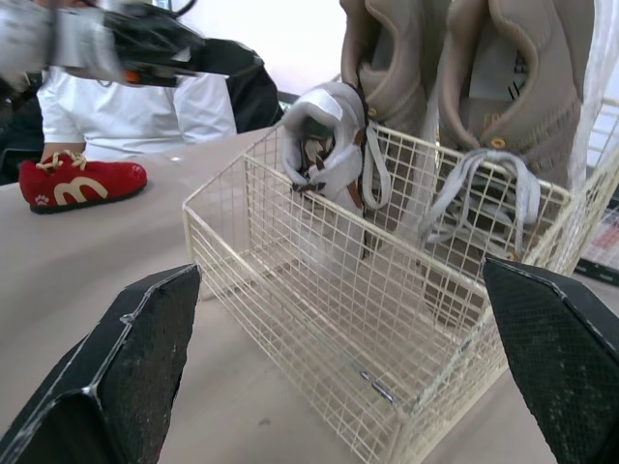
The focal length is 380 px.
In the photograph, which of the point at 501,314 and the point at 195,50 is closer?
the point at 501,314

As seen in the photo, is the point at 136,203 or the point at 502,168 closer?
the point at 502,168

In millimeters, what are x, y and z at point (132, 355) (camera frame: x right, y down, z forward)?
(-31, 21, 65)

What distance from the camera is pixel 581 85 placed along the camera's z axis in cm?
22.1

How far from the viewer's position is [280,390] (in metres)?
0.285

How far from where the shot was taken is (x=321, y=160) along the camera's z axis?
0.280m

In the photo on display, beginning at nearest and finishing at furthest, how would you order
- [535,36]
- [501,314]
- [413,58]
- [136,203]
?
1. [501,314]
2. [535,36]
3. [413,58]
4. [136,203]

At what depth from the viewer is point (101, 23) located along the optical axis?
0.925 ft

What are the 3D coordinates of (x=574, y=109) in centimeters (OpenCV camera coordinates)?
(15.5, -7.4, 22.1)

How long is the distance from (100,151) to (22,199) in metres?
0.426

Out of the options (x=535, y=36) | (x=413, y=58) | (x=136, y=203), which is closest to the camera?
(x=535, y=36)

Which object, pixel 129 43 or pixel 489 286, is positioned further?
pixel 129 43

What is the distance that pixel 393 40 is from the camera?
0.883 feet

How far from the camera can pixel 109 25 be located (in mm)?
283

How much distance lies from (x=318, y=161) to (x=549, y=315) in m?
0.224

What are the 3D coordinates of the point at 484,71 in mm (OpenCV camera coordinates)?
(111, -105, 241)

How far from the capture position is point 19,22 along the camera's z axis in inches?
10.74

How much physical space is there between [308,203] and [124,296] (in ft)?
0.761

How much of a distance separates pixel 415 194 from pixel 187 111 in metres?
0.715

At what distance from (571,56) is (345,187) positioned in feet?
0.520

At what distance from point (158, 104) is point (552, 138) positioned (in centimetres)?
84.3

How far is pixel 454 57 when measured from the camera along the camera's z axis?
24.0 centimetres

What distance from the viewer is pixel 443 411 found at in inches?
9.05
